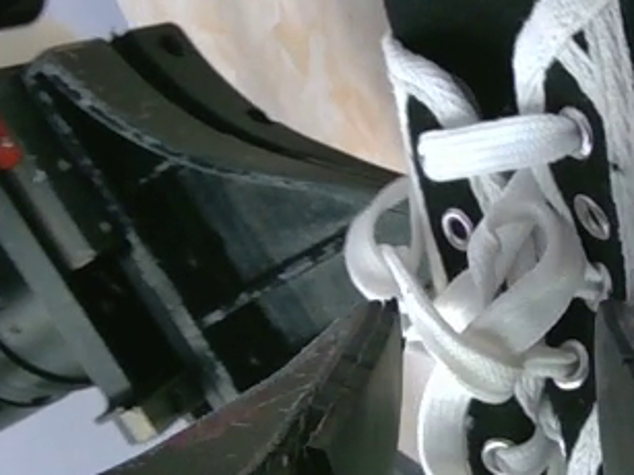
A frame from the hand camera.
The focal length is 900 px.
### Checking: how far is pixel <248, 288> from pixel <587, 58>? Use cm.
13.1 cm

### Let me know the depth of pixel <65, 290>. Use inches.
9.3 in

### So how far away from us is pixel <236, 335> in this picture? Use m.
0.240 m

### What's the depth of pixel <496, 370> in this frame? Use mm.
154 mm

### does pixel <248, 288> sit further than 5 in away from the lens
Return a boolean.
true

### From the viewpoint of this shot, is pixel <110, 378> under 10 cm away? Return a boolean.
false

